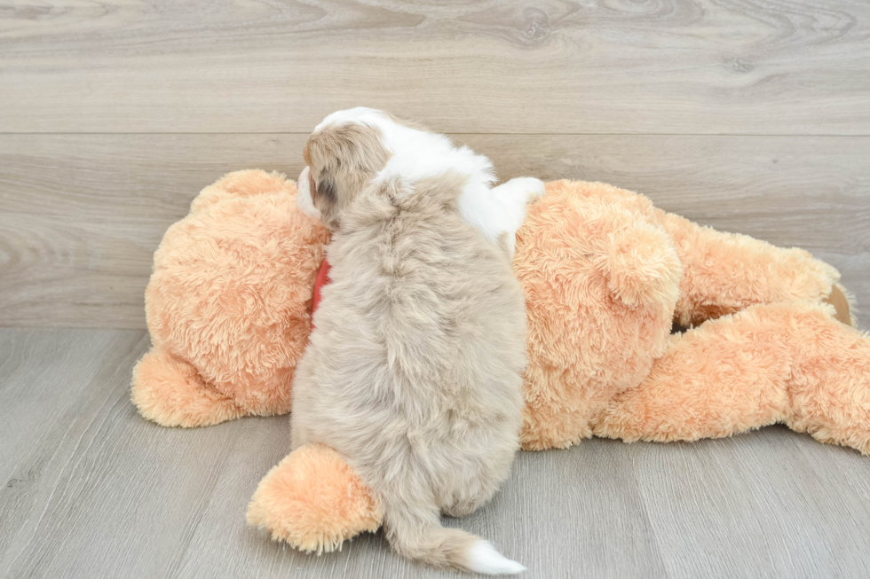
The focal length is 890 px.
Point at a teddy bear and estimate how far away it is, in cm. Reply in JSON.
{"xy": [574, 336], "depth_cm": 79.8}
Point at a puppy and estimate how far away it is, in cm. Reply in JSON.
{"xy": [415, 328], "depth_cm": 71.1}
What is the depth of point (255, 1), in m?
0.905
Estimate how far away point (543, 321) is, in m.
0.805
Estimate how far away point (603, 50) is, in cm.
90.2
